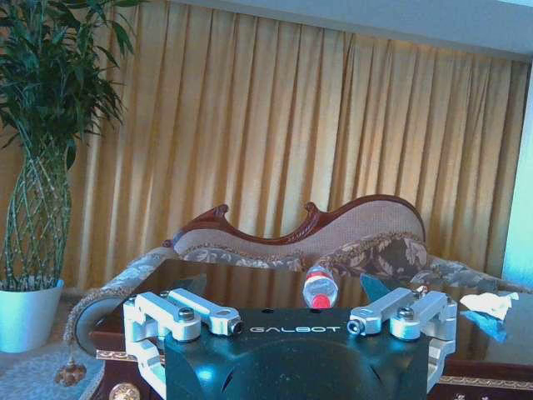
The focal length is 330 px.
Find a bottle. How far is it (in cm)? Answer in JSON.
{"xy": [318, 288], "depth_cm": 67.2}
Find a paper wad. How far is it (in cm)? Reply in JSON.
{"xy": [490, 304], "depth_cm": 74.9}
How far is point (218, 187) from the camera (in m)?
2.600
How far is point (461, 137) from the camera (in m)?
2.803
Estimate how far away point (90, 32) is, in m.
1.918
